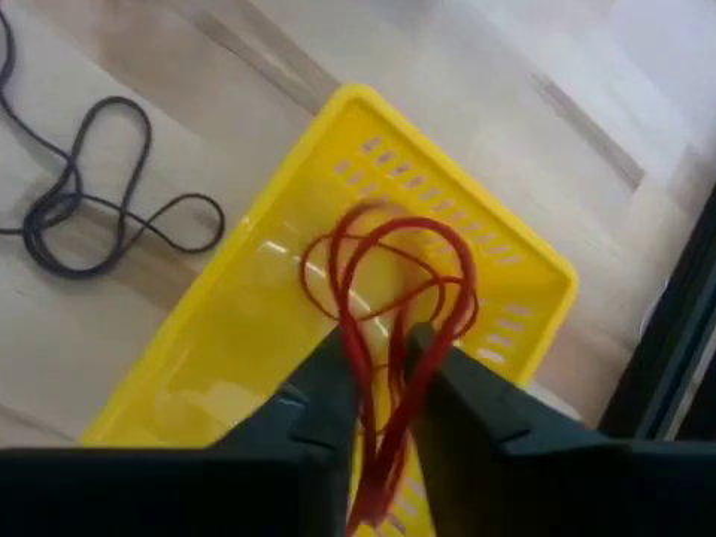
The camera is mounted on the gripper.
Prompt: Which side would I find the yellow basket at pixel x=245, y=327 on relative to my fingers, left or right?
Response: left

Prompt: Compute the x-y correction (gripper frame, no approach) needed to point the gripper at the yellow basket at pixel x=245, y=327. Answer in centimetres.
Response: 4.9 left / 3.4 down

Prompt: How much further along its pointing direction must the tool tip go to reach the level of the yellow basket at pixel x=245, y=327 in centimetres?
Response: 7.5

